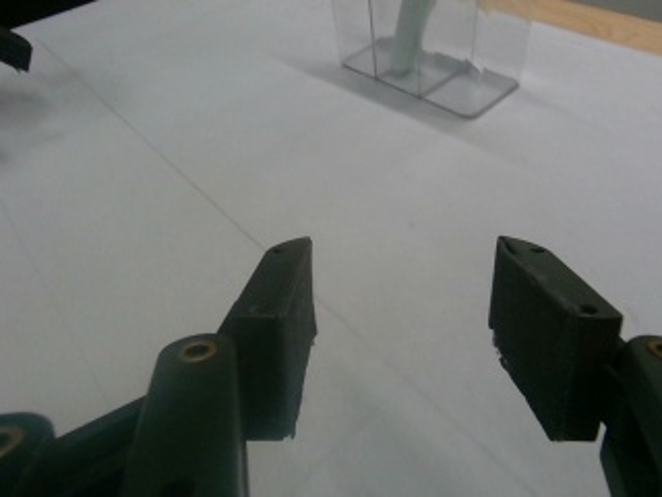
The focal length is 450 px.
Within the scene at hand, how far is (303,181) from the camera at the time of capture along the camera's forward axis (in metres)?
0.27

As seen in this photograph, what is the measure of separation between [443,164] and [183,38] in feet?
1.00

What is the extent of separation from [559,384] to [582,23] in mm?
413

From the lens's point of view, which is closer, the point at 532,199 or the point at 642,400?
the point at 642,400

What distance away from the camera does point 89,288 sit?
0.23 meters

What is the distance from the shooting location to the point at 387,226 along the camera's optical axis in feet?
0.77

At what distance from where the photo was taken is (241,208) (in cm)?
26.1

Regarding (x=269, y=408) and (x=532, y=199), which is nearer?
(x=269, y=408)

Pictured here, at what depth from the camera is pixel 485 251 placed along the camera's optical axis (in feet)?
0.70

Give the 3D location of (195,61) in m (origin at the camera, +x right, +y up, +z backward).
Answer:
(-0.117, 0.163, -0.400)

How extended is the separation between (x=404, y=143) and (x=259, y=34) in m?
0.22

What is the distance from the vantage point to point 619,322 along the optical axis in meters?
0.07

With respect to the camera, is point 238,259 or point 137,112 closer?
point 238,259

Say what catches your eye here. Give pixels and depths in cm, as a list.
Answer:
- box (433, 52): 28.6 cm

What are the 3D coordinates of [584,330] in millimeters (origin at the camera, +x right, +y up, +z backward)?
(40, -13, -68)

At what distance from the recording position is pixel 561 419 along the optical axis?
74 millimetres

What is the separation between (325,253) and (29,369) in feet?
0.47

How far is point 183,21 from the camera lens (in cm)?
46.0
